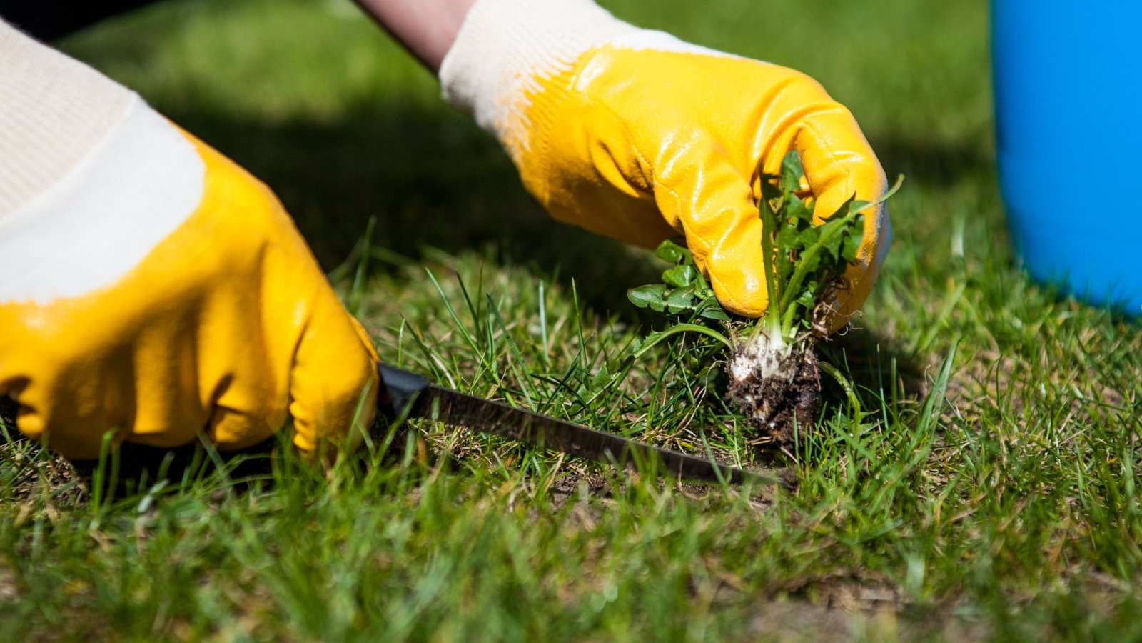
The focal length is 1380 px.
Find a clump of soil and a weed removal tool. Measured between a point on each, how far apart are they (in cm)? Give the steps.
Clump of soil: pixel (776, 388), depth ~ 47.5 cm
Weed removal tool: pixel (542, 429), depth ~ 47.6 cm
Difference in the image plane ~ 8.2 cm
Depth difference = 47.6 - 47.5 = 0.1 cm
Distance = sqrt(difference in the image plane**2 + depth difference**2) = sqrt(8.2**2 + 0.1**2) = 8.2 cm
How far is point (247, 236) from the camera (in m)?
0.434
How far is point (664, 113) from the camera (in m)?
0.510
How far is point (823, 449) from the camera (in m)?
0.480
